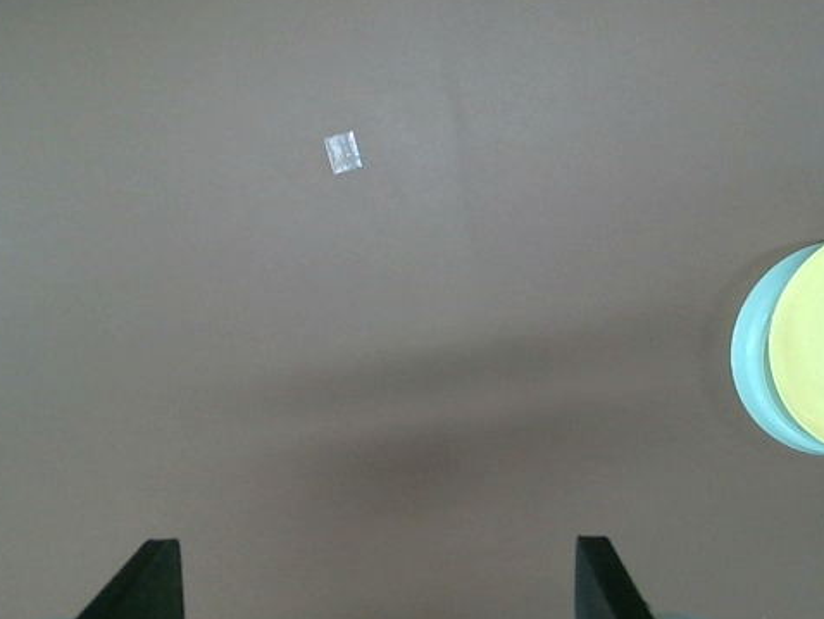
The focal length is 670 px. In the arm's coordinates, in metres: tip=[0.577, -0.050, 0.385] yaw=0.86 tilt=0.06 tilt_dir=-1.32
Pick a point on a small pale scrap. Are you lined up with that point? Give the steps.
Small pale scrap: pixel (342, 152)
Spot straight below the gripper: (425, 310)
Error right in the picture ≈ -0.064 m
Error up in the picture ≈ 0.128 m
Picture right, in the arm's axes = (cos(yaw), sin(yaw)) = (cos(0.86), sin(0.86)) = (0.652, 0.758)
Picture up, in the arm's axes = (-sin(yaw), cos(yaw)) = (-0.758, 0.652)
Move = error right × picture right + error up × picture up = -0.064 × (0.652, 0.758) + 0.128 × (-0.758, 0.652) = (-0.139, 0.035) m
New position = tip + move = (0.577, -0.050) + (-0.139, 0.035) = (0.438, -0.015) m
Distance to move = √((-0.139)² + 0.035²) = 0.143 m
Lined up (within 0.02 m)? 0.143 ≥ 0.02, so no
